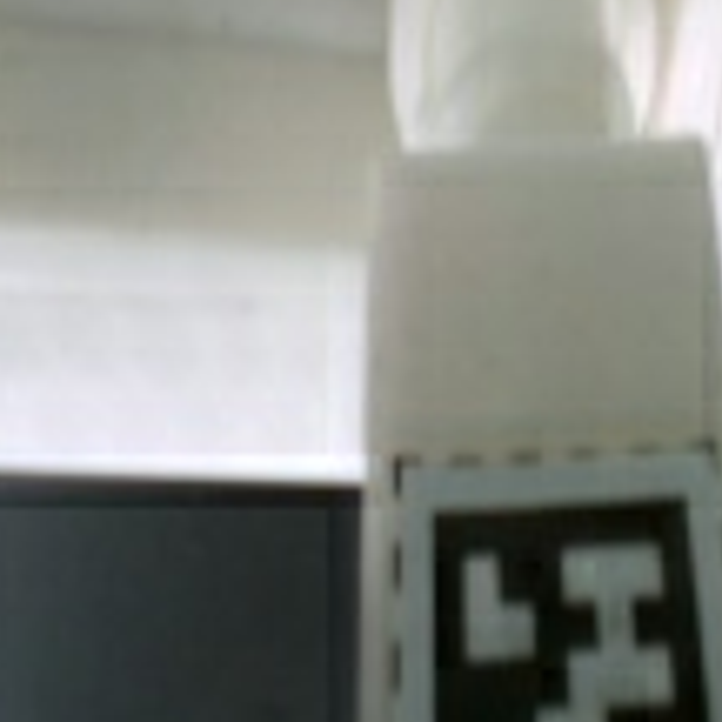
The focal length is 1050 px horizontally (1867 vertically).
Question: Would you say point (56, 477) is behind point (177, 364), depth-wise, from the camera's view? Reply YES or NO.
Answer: YES.

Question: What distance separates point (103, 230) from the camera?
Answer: 14.6 cm.

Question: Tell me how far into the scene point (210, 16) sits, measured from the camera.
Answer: 16.2 cm.

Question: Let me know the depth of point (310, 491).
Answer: 20.8 cm.

